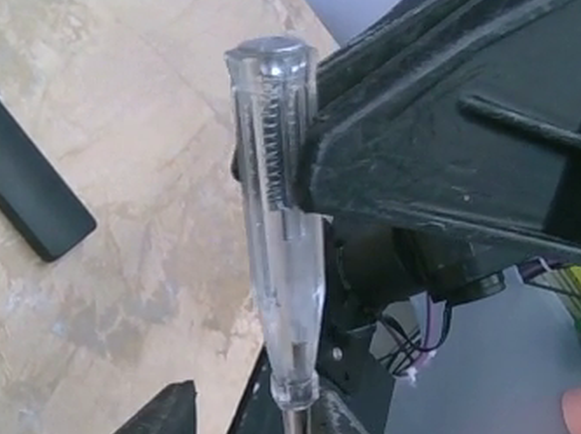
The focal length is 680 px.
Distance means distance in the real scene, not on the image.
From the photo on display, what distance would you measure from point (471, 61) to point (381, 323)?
1.460 feet

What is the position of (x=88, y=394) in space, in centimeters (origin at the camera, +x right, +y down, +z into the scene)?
(-10.6, 9.3, 34.7)

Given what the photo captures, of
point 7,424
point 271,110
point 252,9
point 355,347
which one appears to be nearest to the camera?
point 271,110

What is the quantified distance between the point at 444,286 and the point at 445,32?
0.361 m

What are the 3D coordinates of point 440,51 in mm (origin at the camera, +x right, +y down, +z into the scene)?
(25, -28, 118)

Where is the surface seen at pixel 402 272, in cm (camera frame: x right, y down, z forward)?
(8.2, 4.1, 49.7)

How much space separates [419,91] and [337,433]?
0.192 ft

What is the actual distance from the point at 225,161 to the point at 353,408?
204 mm

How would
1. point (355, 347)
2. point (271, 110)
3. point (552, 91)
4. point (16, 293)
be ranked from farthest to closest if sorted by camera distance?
point (355, 347) > point (16, 293) > point (552, 91) > point (271, 110)

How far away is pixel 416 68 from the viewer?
4.57 inches

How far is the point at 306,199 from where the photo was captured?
4.29 inches

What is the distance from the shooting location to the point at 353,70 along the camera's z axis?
12.3 cm

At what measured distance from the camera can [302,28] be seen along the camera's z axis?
65.8 cm

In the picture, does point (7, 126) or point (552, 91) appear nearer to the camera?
point (552, 91)

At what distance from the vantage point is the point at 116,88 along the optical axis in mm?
447

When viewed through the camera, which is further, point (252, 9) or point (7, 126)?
point (252, 9)

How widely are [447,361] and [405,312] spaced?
0.078 m

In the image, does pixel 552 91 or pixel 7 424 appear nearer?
pixel 552 91

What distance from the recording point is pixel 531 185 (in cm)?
14.2

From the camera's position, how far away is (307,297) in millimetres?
116

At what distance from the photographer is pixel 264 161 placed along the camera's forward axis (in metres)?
0.107

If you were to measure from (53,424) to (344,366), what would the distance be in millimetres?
232

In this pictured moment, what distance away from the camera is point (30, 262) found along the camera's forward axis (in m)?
0.353
